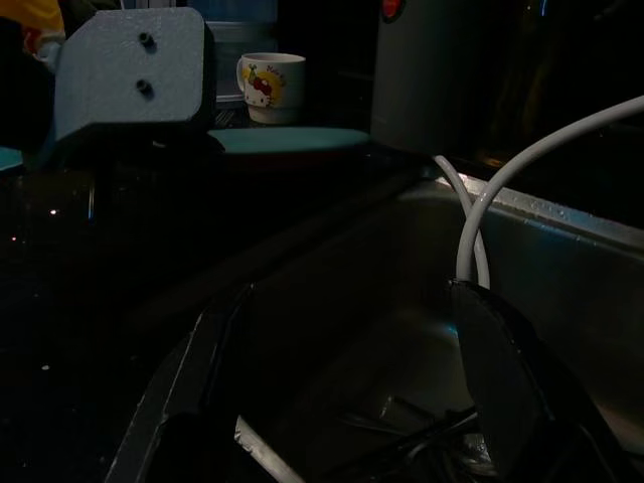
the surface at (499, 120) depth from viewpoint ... 0.455 m.
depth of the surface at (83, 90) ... 0.178 m.
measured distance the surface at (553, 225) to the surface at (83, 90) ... 0.423 m.
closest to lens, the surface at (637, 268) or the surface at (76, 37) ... The surface at (76, 37).
